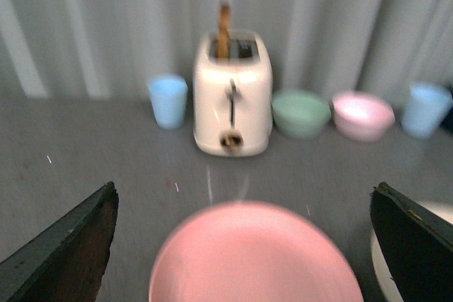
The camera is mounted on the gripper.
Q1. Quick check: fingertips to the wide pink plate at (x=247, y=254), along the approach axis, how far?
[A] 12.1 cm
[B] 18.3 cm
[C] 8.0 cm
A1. [B]

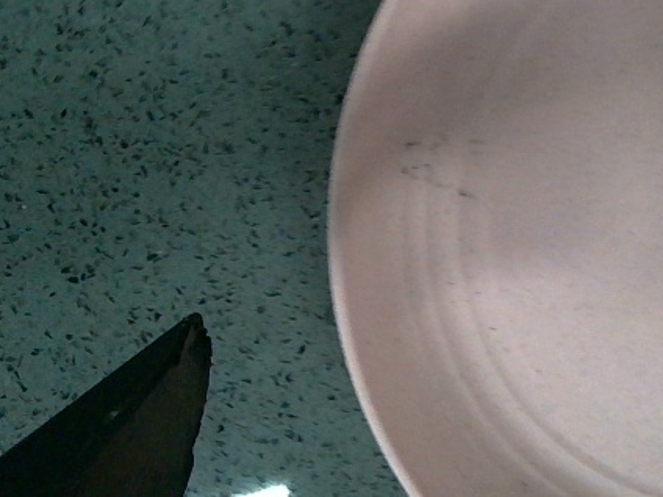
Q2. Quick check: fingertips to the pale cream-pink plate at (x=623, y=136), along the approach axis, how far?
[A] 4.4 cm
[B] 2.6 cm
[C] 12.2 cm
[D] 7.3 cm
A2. [D]

